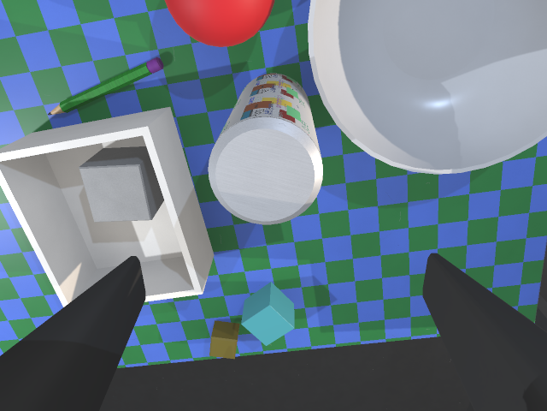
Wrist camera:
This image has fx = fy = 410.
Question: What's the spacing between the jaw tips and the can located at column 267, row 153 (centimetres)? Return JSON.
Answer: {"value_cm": 7.2}

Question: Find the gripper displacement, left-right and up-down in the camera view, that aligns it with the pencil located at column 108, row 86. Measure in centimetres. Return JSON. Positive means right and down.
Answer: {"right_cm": -12.4, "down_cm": -2.2}

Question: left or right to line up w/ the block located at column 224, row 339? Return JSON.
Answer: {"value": "left"}

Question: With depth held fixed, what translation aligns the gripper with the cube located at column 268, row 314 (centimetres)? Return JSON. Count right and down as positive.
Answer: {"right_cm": -0.9, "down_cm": 16.2}

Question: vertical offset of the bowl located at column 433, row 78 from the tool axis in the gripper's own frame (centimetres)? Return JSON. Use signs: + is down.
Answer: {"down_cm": -2.9}

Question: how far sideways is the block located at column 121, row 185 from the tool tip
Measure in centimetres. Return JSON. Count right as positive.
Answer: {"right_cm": -11.1}

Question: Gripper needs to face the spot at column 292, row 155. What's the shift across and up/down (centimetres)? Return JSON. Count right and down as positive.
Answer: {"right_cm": 0.5, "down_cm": -1.5}

